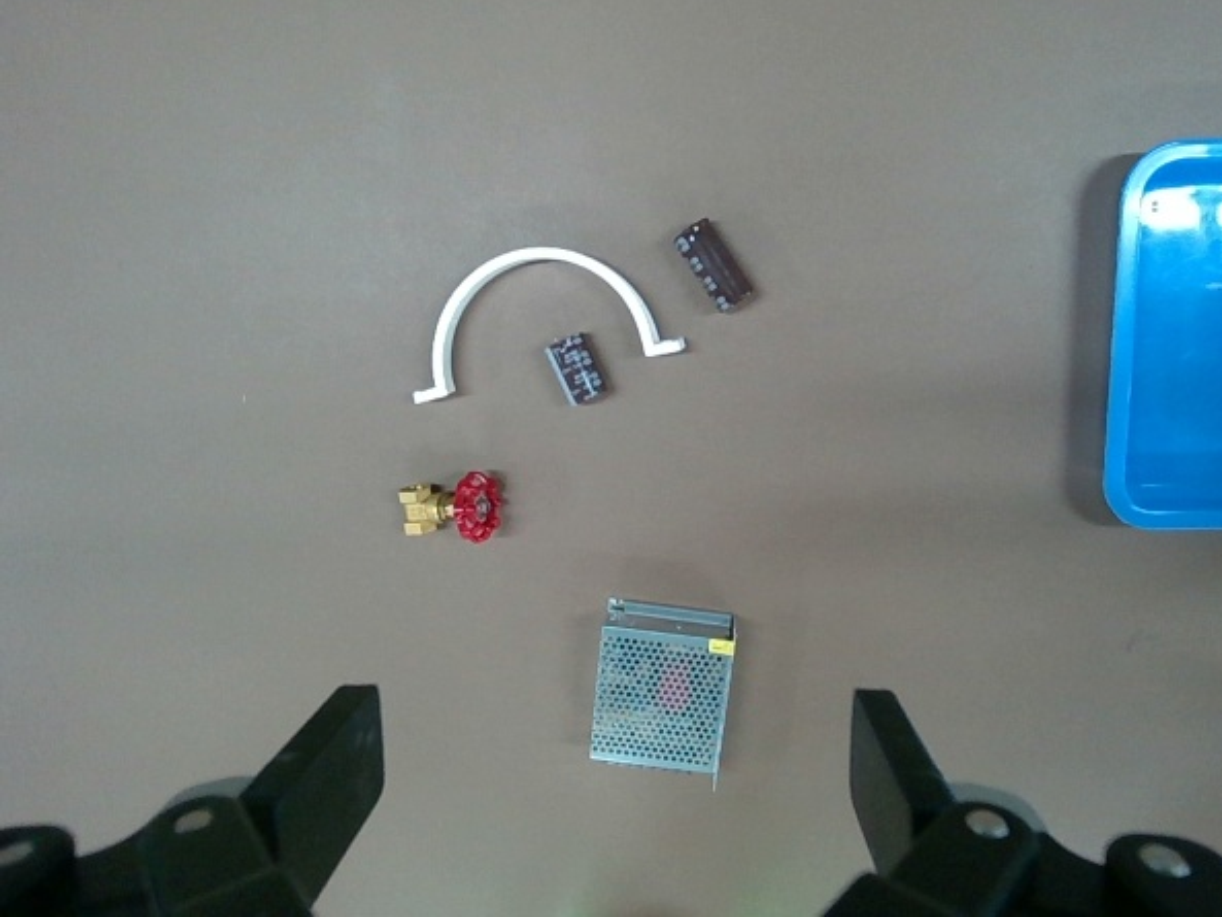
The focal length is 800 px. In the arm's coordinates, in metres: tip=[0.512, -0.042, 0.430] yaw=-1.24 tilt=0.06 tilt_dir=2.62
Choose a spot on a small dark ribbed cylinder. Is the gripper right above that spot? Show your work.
Small dark ribbed cylinder: pixel (580, 369)
Spot straight below the gripper: (680, 438)
Offset right in the picture: about -0.070 m
Offset up in the picture: about 0.054 m
Picture right, in the arm's axes = (cos(yaw), sin(yaw)) = (cos(-1.24), sin(-1.24)) = (0.325, -0.946)
Picture up, in the arm's axes = (-sin(yaw), cos(yaw)) = (0.946, 0.325)
Move = offset right * picture right + offset up * picture up = -0.070 * (0.325, -0.946) + 0.054 * (0.946, 0.325) = (0.028, 0.084) m
Target = tip + move = (0.512, -0.042) + (0.028, 0.084) = (0.540, 0.042) m
Distance to move = sqrt(0.028^2 + 0.084^2) = 0.089 m
Lined up (within 0.02 m)? 0.089 >= 0.02, so no
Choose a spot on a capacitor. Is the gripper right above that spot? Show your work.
Capacitor: pixel (711, 264)
Spot straight below the gripper: (680, 438)
Offset right in the picture: about 0.024 m
Offset up in the picture: about 0.125 m
Picture right, in the arm's axes = (cos(yaw), sin(yaw)) = (cos(-1.24), sin(-1.24)) = (0.325, -0.946)
Picture up, in the arm's axes = (-sin(yaw), cos(yaw)) = (0.946, 0.325)
Move = offset right * picture right + offset up * picture up = 0.024 * (0.325, -0.946) + 0.125 * (0.946, 0.325) = (0.126, 0.018) m
Target = tip + move = (0.512, -0.042) + (0.126, 0.018) = (0.638, -0.024) m
Distance to move = sqrt(0.126^2 + 0.018^2) = 0.127 m
Lined up (within 0.02 m)? 0.127 >= 0.02, so no
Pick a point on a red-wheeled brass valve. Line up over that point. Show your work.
Red-wheeled brass valve: pixel (458, 507)
Spot straight below the gripper: (680, 438)
Offset right in the picture: about -0.160 m
Offset up in the picture: about -0.043 m
Picture right, in the arm's axes = (cos(yaw), sin(yaw)) = (cos(-1.24), sin(-1.24)) = (0.325, -0.946)
Picture up, in the arm's axes = (-sin(yaw), cos(yaw)) = (0.946, 0.325)
Move = offset right * picture right + offset up * picture up = -0.160 * (0.325, -0.946) + (-0.043) * (0.946, 0.325) = (-0.093, 0.137) m
Target = tip + move = (0.512, -0.042) + (-0.093, 0.137) = (0.419, 0.095) m
Distance to move = sqrt((-0.093)^2 + 0.137^2) = 0.166 m
Lined up already (within 0.02 m)? 0.166 >= 0.02, so no
